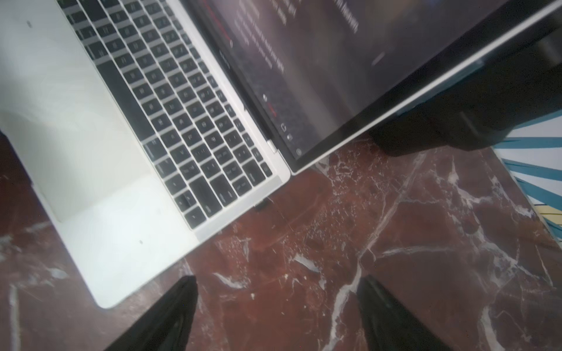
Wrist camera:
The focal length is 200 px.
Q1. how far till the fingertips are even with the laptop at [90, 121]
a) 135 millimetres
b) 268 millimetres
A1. a) 135 millimetres

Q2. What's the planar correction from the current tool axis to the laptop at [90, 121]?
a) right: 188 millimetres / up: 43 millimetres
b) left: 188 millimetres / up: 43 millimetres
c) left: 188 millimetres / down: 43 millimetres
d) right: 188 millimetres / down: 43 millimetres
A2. b) left: 188 millimetres / up: 43 millimetres

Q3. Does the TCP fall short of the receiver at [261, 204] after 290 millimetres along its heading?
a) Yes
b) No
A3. b) No

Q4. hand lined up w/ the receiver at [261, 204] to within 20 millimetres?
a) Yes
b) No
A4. b) No

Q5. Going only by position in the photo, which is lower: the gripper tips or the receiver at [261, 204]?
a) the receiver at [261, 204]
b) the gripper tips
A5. b) the gripper tips

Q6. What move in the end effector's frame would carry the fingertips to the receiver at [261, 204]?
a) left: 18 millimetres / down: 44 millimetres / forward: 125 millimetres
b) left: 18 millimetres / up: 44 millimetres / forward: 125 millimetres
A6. a) left: 18 millimetres / down: 44 millimetres / forward: 125 millimetres

